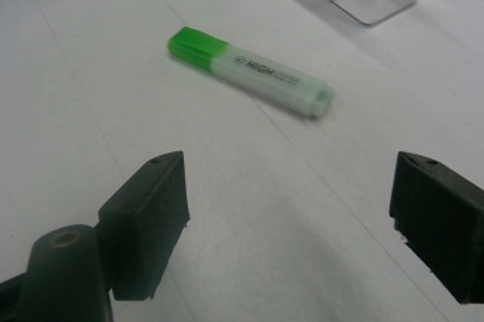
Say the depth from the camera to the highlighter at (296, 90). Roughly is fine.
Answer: roughly 19 cm
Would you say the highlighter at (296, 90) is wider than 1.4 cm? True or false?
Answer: true
